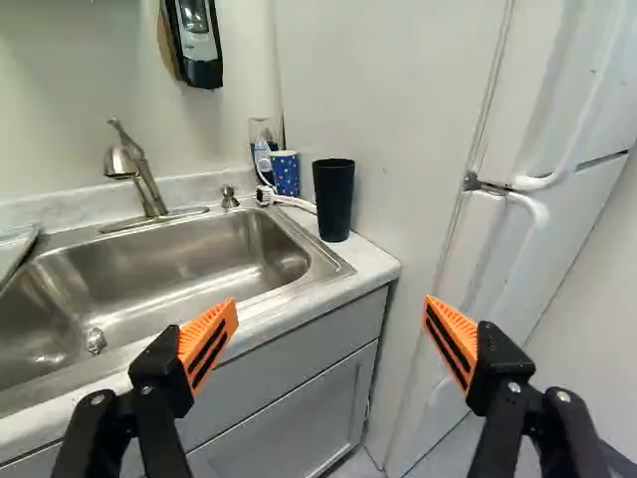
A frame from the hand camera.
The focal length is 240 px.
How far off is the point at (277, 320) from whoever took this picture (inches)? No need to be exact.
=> 14 in
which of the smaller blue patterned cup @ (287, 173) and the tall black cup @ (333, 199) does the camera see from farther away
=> the smaller blue patterned cup
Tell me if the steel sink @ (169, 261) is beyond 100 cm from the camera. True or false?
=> false
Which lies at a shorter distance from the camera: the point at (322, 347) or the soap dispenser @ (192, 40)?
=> the point at (322, 347)
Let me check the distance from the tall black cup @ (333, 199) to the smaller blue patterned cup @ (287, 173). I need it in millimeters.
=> 299 mm
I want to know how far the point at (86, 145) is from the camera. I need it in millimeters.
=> 578 mm
